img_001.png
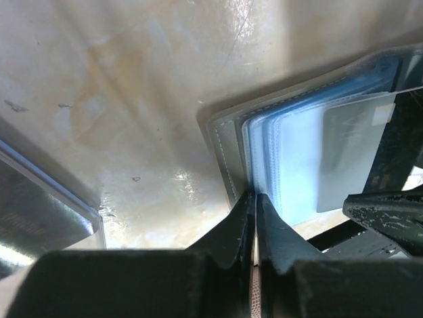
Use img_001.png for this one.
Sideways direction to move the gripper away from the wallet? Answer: Left.
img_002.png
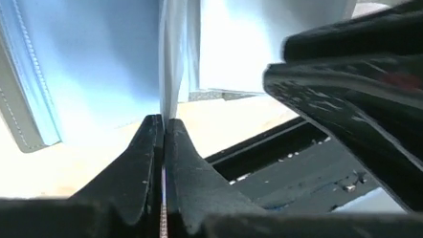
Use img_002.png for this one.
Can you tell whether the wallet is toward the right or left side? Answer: Left.
